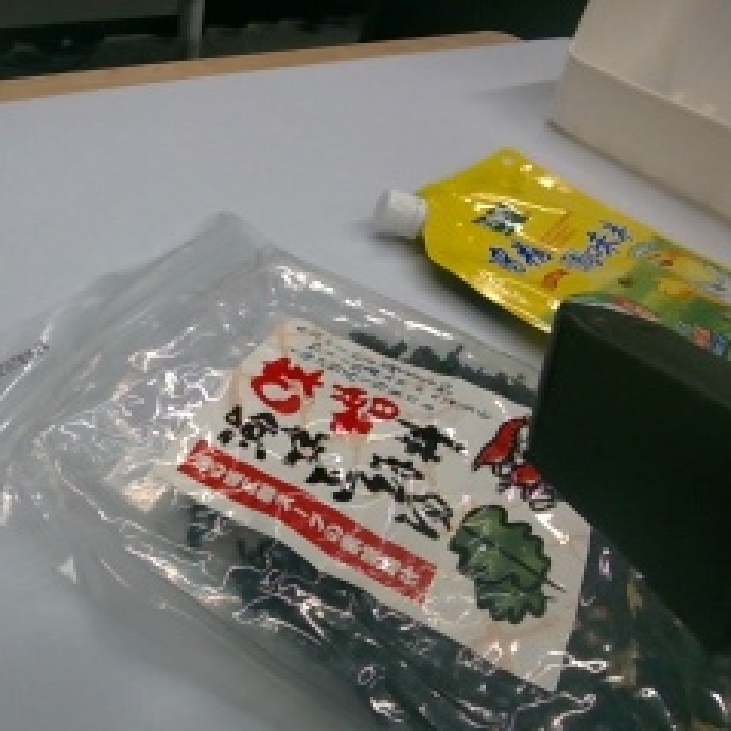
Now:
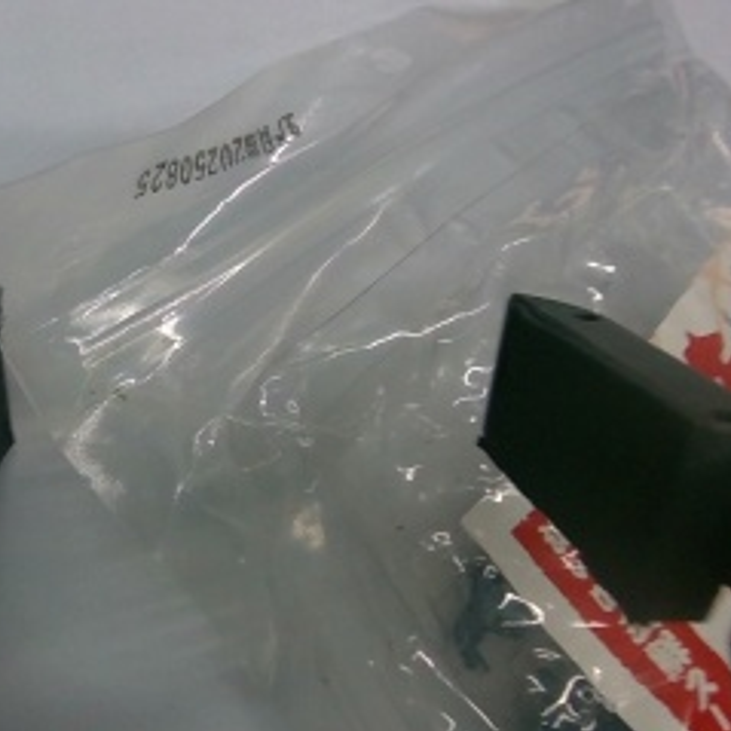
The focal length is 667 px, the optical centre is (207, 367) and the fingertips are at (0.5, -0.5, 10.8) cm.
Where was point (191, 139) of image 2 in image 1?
out of view
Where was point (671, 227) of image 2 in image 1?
[254, 321]
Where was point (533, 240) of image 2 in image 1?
[175, 353]
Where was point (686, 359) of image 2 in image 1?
[262, 373]
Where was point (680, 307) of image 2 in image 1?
[257, 352]
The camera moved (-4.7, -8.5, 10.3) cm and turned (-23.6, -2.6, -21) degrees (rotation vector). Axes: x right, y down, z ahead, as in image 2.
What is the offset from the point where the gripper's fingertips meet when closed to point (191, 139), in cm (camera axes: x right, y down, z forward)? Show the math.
In image 1: out of view, so can't triangulate
Estimated depth: about 12.5 cm
Right of the camera = (x - centre x) * depth / focal length = (191 - 207) * 12.5 / 667 = -0.3 cm
Down from the camera = (y - centre y) * depth / focal length = (139 - 367) * 12.5 / 667 = -4.3 cm
Offset = (right, down, depth) - fingertips = (-0.3, -4.3, 12.5) - (0.5, -0.5, 10.8) = (-0.8, -3.8, 1.7) cm
Between the fingers? no
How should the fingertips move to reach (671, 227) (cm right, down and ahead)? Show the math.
In image 1: (254, 321)
Lens distortion: small
Without the rotation = (254, 321) rotated by (23.6, 2.6, 21) degrees = (361, 55)
Shift in x = 361 - 671 = -310 px
Pixels from centre = 361 - 207 = 154 px
Depth = (focal length * move right - pixels from centre * move ahead) / shift = (667 * (-4.7) - 154 * 10.3) / (-310) = (-3134.9 - 1586.2) / (-310) = -4721.1 / (-310) = 15.2 cm
Right of the camera = (x - centre x) * depth / focal length = (671 - 207) * 15.2 / 667 = 10.6 cm
Down from the camera = (y - centre y) * depth / focal length = (227 - 367) * 15.2 / 667 = -3.2 cm
Offset = (right, down, depth) - fingertips = (10.6, -3.2, 15.2) - (0.5, -0.5, 10.8) = (10.1, -2.7, 4.4) cm
Between the fingers? no
